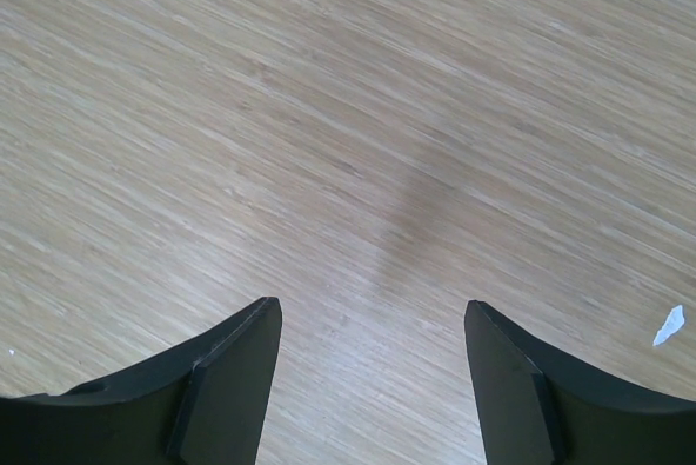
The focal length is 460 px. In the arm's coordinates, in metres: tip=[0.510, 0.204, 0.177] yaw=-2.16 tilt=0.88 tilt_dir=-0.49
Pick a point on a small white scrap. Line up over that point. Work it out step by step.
Small white scrap: at (668, 325)
Spot straight below the gripper: (403, 283)
Error right in the picture ≈ 0.165 m
Error up in the picture ≈ -0.024 m
Picture right, in the arm's axes = (cos(yaw), sin(yaw)) = (cos(-2.16), sin(-2.16)) = (-0.556, -0.831)
Picture up, in the arm's axes = (-sin(yaw), cos(yaw)) = (0.831, -0.556)
Move = error right × picture right + error up × picture up = 0.165 × (-0.556, -0.831) + (-0.024) × (0.831, -0.556) = (-0.112, -0.124) m
Target = tip + move = (0.510, 0.204) + (-0.112, -0.124) = (0.398, 0.080) m
Length of the move = √((-0.112)² + (-0.124)²) = 0.167 m
Lined up already (within 0.02 m)? 0.167 ≥ 0.02, so no
